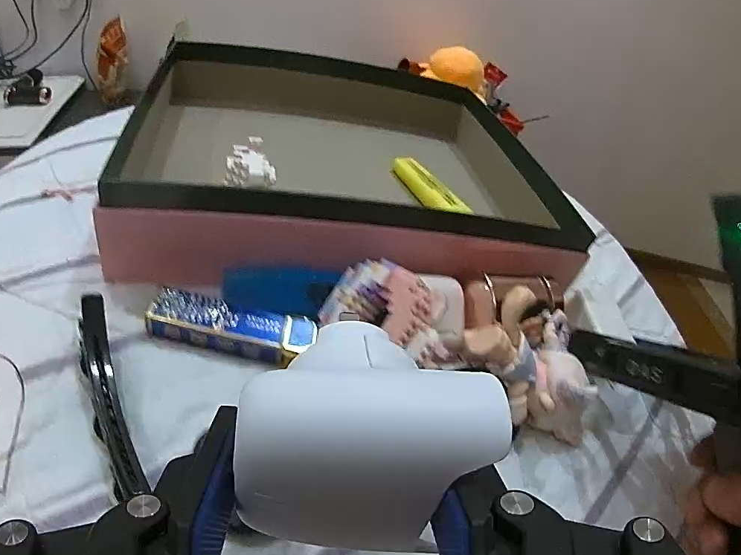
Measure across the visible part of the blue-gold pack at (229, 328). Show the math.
Physical size ≈ 2.1 cm
Edge pixels: (224, 353), (234, 309)
Apparent size = √((234 − 224)² + (353 − 309)²) = 45 px
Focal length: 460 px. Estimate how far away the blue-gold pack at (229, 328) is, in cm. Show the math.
Depth = focal length × physical size ÷ apparent size = 460 × 2.1 ÷ 45 = 21.5 cm
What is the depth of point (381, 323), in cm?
20.8
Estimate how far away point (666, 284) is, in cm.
186.0
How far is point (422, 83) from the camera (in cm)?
39.4
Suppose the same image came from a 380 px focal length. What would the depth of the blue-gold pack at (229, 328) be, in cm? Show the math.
Depth = focal length × physical size ÷ apparent size = 380 × 2.1 ÷ 45 = 17.7 cm
